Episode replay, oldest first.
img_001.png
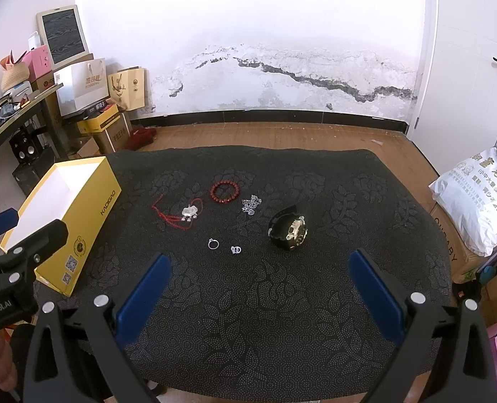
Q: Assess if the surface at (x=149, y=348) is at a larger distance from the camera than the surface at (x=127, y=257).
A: no
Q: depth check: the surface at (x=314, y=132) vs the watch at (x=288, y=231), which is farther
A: the surface at (x=314, y=132)
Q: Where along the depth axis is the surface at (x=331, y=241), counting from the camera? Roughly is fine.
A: about 14 in
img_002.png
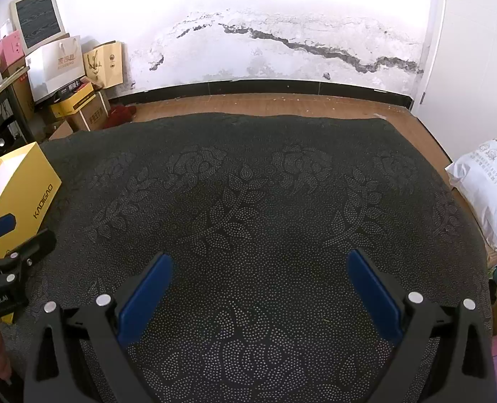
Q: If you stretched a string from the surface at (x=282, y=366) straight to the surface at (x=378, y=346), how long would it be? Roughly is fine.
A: about 4 in
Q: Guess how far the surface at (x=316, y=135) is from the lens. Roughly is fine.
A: about 14 in
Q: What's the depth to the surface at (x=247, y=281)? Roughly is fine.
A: about 8 in
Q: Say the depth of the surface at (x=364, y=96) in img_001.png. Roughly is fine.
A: about 55 in
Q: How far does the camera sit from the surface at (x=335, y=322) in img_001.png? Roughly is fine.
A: about 10 in
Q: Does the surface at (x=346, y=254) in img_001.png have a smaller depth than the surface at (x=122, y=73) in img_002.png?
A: yes
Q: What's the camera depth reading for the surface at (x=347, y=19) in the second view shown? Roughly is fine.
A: about 36 in
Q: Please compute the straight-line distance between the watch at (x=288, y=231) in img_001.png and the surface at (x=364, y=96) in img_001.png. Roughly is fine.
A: about 63 in
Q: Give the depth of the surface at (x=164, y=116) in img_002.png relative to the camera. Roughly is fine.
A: about 52 in
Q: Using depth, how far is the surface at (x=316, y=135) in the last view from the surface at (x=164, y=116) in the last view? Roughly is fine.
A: about 50 in
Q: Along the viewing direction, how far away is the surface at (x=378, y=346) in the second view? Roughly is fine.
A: about 6 in
